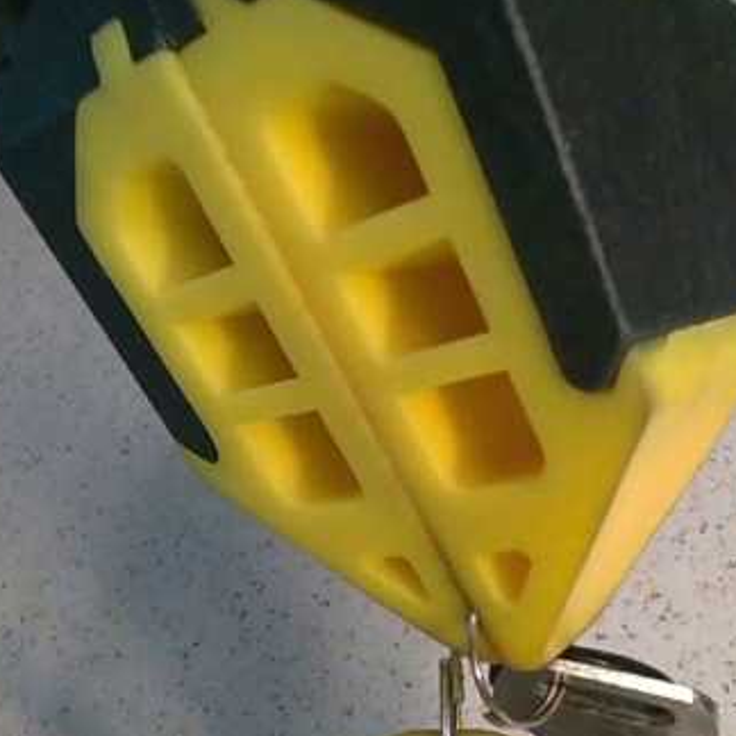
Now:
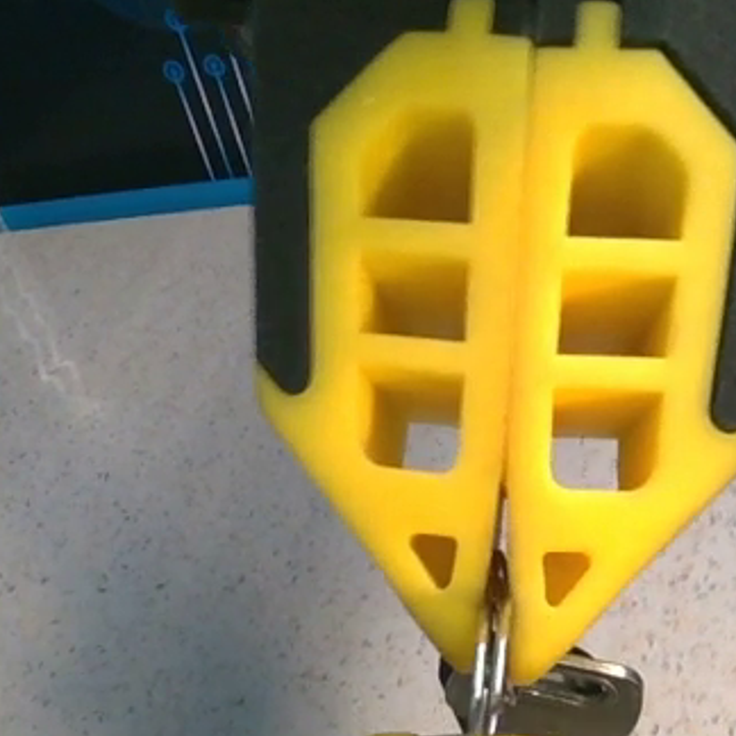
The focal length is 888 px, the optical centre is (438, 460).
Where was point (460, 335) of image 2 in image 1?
moved
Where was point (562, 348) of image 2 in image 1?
moved
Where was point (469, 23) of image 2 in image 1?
moved
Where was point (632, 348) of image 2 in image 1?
moved
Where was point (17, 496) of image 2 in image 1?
[37, 372]
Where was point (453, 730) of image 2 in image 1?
hidden
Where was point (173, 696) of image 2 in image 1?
[201, 544]
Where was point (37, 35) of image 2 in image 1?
out of view
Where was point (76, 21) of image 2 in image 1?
out of view
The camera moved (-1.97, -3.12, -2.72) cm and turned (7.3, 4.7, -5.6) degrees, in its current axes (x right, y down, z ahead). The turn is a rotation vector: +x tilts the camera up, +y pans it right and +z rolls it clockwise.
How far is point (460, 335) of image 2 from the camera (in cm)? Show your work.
In image 1: it moved, so can't triangulate
Estimated depth ~ 9.4 cm
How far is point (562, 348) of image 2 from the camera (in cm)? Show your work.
In image 1: it moved, so can't triangulate
Estimated depth ~ 9.9 cm
